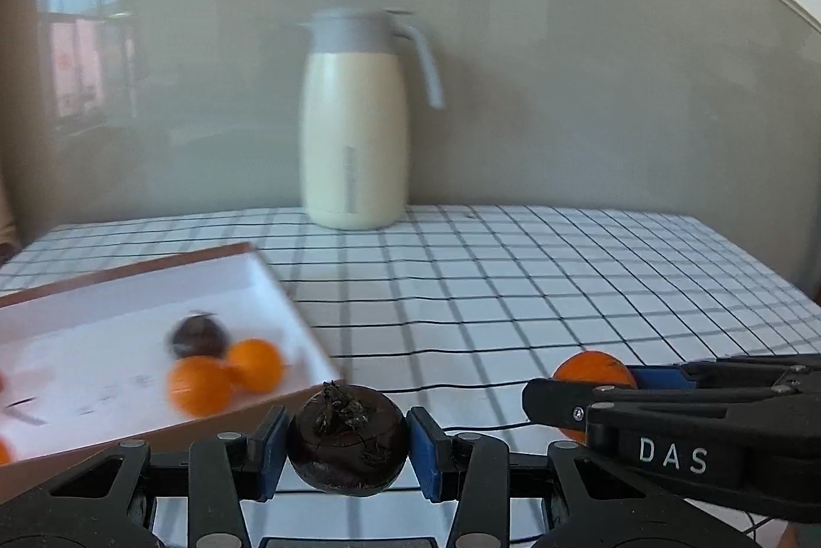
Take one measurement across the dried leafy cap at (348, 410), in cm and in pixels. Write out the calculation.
True size: about 1.4 cm
Edge pixels: (324, 406), (369, 415)
Apparent size = sqrt((369 - 324)^2 + (415 - 406)^2) = 46 px
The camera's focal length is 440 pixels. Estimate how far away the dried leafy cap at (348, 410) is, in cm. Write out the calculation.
Depth = focal length * true size / apparent size = 440 * 1.4 / 46 = 13.4 cm
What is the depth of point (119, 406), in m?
0.263
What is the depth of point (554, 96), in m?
0.560
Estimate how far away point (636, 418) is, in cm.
8.6
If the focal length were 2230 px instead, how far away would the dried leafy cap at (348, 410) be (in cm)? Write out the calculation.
Depth = focal length * true size / apparent size = 2230 * 1.4 / 46 = 67.9 cm
